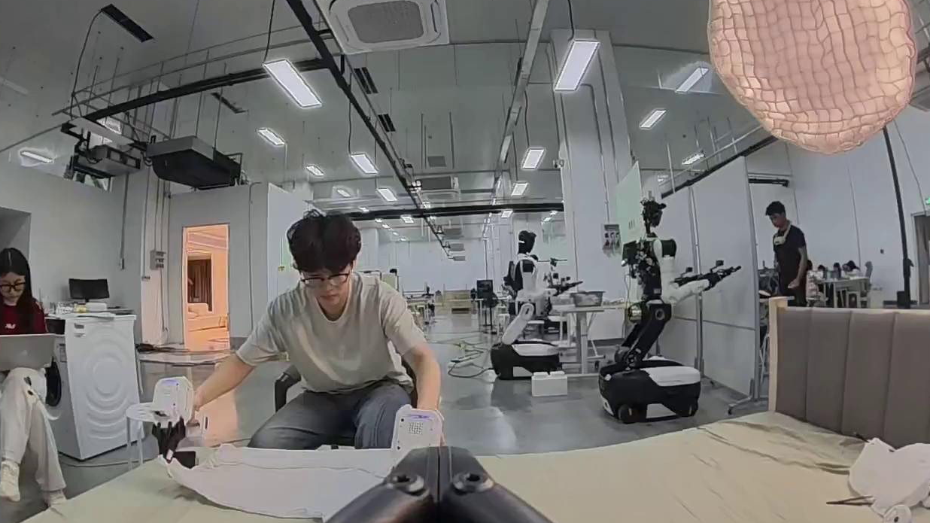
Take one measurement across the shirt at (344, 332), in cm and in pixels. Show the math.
Physical span ≈ 62.7 cm
Opposite edges: (246, 339), (418, 327)
Apparent span = sqrt((418 - 246)^2 + (339 - 327)^2) = 172 px
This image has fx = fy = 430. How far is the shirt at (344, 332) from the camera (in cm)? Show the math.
Distance from the camera = focal length * physical span / apparent span = 430 * 62.7 / 172 = 156.8 cm
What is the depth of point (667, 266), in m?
2.590
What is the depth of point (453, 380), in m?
4.434
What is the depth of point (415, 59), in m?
6.830
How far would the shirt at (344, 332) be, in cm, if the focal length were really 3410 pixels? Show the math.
Distance from the camera = focal length * physical span / apparent span = 3410 * 62.7 / 172 = 1243.1 cm
